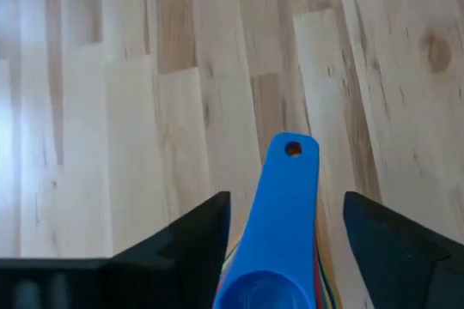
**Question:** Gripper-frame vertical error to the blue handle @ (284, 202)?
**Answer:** 0.020 m down

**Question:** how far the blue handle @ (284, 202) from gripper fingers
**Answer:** 0.044 m

